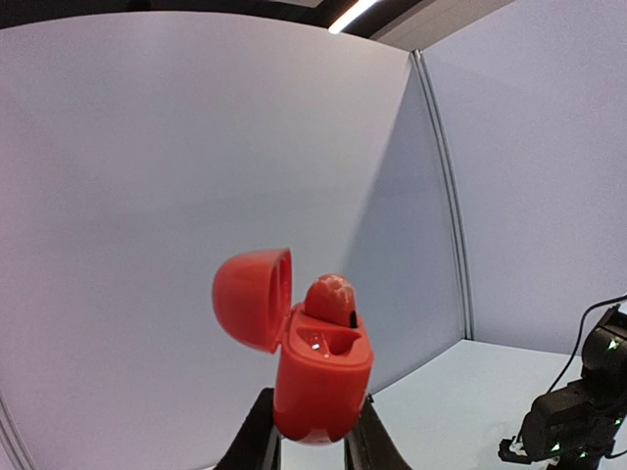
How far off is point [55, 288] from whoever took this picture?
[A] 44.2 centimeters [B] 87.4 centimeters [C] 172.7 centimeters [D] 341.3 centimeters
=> A
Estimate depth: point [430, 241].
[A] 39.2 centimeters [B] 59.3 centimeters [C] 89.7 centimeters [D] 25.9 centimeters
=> C
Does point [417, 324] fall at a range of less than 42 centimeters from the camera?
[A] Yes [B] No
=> B
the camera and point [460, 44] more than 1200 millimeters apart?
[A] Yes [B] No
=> B
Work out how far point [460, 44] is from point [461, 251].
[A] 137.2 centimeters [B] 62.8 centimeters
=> B
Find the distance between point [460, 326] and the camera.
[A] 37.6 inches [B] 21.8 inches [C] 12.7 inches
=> A
